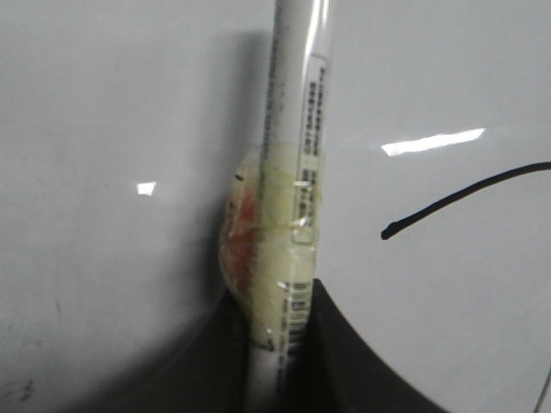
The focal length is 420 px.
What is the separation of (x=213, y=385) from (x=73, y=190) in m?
0.063

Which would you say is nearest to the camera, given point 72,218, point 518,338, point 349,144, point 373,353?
point 373,353

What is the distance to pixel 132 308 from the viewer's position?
0.113 m

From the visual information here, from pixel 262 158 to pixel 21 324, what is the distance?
7.1 centimetres

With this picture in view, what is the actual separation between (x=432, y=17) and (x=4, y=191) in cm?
13.2

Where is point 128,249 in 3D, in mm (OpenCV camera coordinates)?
(-38, 16, 111)

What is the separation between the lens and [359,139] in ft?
0.434

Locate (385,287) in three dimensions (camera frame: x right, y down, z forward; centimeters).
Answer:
(3.6, 3.3, 14.1)

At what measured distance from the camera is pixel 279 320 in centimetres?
9.0

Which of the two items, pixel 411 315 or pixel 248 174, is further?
pixel 411 315

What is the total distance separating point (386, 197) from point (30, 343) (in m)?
0.107

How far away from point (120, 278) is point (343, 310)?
0.226 ft

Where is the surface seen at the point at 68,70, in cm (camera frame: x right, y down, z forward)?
(-4.9, -2.8, 10.1)

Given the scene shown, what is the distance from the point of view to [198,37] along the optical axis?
112 mm

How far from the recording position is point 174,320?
0.117 meters

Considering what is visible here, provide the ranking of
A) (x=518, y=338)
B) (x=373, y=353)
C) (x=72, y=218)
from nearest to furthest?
(x=373, y=353) → (x=72, y=218) → (x=518, y=338)

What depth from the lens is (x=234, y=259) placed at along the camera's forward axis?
96mm

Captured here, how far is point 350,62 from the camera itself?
0.129m

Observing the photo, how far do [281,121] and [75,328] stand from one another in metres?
0.074

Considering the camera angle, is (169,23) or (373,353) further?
(169,23)

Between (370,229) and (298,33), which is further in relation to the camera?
(370,229)

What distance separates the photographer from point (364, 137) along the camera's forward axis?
133mm

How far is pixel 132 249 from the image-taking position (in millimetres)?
111
